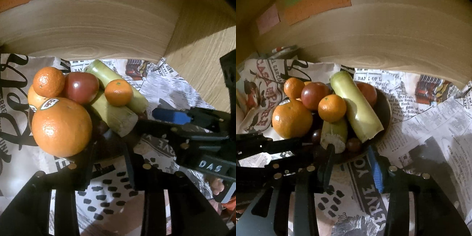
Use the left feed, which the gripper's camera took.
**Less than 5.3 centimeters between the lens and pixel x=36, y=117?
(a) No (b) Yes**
a

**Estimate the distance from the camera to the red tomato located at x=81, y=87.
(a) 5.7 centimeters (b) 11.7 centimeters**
b

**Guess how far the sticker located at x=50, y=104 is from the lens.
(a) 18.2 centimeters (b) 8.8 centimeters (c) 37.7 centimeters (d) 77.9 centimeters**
b

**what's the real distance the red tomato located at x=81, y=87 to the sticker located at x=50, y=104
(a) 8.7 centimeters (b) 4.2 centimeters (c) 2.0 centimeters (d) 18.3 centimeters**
b

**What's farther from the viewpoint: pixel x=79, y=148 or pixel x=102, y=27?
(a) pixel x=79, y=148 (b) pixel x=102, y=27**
b

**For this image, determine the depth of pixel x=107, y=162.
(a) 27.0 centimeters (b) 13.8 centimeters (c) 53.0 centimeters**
b

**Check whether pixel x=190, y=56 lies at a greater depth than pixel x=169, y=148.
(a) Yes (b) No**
a

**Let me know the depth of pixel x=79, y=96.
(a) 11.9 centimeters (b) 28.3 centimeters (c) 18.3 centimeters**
a

